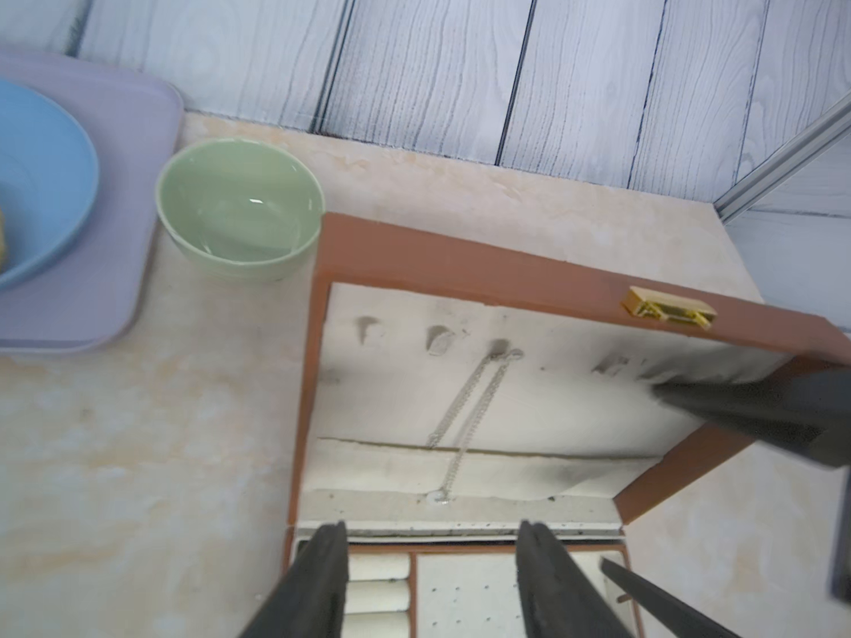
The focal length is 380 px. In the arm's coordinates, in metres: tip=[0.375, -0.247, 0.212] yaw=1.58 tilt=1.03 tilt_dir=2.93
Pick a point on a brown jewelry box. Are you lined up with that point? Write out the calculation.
Brown jewelry box: pixel (581, 453)
Going straight down, the gripper lands at: (321, 543)
Error right in the picture ≈ 0.131 m
Error up in the picture ≈ 0.042 m
Picture right, in the arm's axes = (cos(yaw), sin(yaw)) = (cos(1.58), sin(1.58)) = (-0.009, 1.000)
Picture up, in the arm's axes = (-sin(yaw), cos(yaw)) = (-1.000, -0.009)
Move = error right × picture right + error up × picture up = 0.131 × (-0.009, 1.000) + 0.042 × (-1.000, -0.009) = (-0.043, 0.131) m
New position = tip + move = (0.375, -0.247) + (-0.043, 0.131) = (0.332, -0.116) m
Distance to move = √((-0.043)² + 0.131²) = 0.138 m
Lined up (within 0.02 m)? 0.138 ≥ 0.02, so no
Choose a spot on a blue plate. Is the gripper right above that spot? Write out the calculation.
Blue plate: pixel (3, 132)
Going straight down, the gripper lands at: (321, 543)
Error right in the picture ≈ -0.269 m
Error up in the picture ≈ 0.253 m
Picture right, in the arm's axes = (cos(yaw), sin(yaw)) = (cos(1.58), sin(1.58)) = (-0.009, 1.000)
Picture up, in the arm's axes = (-sin(yaw), cos(yaw)) = (-1.000, -0.009)
Move = error right × picture right + error up × picture up = -0.269 × (-0.009, 1.000) + 0.253 × (-1.000, -0.009) = (-0.251, -0.271) m
New position = tip + move = (0.375, -0.247) + (-0.251, -0.271) = (0.124, -0.518) m
Distance to move = √((-0.251)² + (-0.271)²) = 0.369 m
Lined up (within 0.02 m)? 0.369 ≥ 0.02, so no
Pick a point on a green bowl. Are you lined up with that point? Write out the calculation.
Green bowl: pixel (238, 194)
Going straight down, the gripper lands at: (321, 543)
Error right in the picture ≈ -0.100 m
Error up in the picture ≈ 0.236 m
Picture right, in the arm's axes = (cos(yaw), sin(yaw)) = (cos(1.58), sin(1.58)) = (-0.009, 1.000)
Picture up, in the arm's axes = (-sin(yaw), cos(yaw)) = (-1.000, -0.009)
Move = error right × picture right + error up × picture up = -0.100 × (-0.009, 1.000) + 0.236 × (-1.000, -0.009) = (-0.235, -0.102) m
New position = tip + move = (0.375, -0.247) + (-0.235, -0.102) = (0.140, -0.349) m
Distance to move = √((-0.235)² + (-0.102)²) = 0.256 m
Lined up (within 0.02 m)? 0.256 ≥ 0.02, so no
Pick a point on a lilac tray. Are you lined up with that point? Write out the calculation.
Lilac tray: pixel (71, 308)
Going straight down, the gripper lands at: (321, 543)
Error right in the picture ≈ -0.186 m
Error up in the picture ≈ 0.132 m
Picture right, in the arm's axes = (cos(yaw), sin(yaw)) = (cos(1.58), sin(1.58)) = (-0.009, 1.000)
Picture up, in the arm's axes = (-sin(yaw), cos(yaw)) = (-1.000, -0.009)
Move = error right × picture right + error up × picture up = -0.186 × (-0.009, 1.000) + 0.132 × (-1.000, -0.009) = (-0.130, -0.187) m
New position = tip + move = (0.375, -0.247) + (-0.130, -0.187) = (0.245, -0.434) m
Distance to move = √((-0.130)² + (-0.187)²) = 0.228 m
Lined up (within 0.02 m)? 0.228 ≥ 0.02, so no
